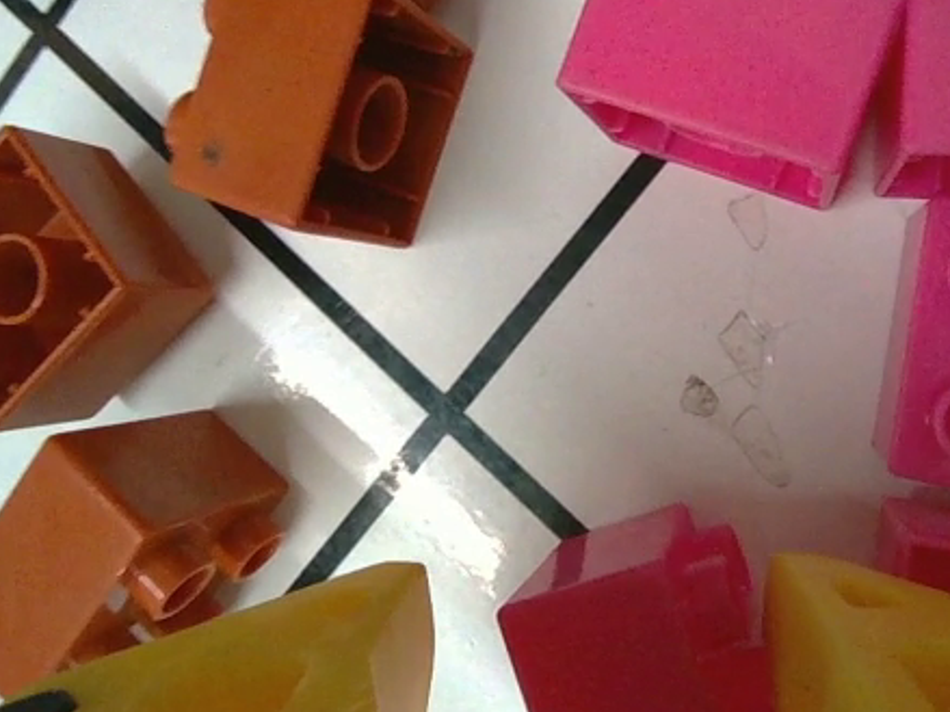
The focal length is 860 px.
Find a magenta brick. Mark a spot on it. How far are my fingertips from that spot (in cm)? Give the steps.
Where the fingertips would meet: pixel (593, 603), depth ~ 9.3 cm
Magenta brick: pixel (630, 658), depth ~ 8.9 cm
Ahead = object depth - fingertip depth = 8.9 - 9.3 = -0.4 cm
Right of the fingertips ~ 0.4 cm
Down from the fingertips ~ 0.4 cm
Distance = sqrt(ahead**2 + right**2 + down**2) = sqrt((-0.4)**2 + 0.4**2 + 0.4**2) = 0.7 cm
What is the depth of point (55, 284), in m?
0.12
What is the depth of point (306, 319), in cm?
13.3
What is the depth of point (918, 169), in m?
0.09
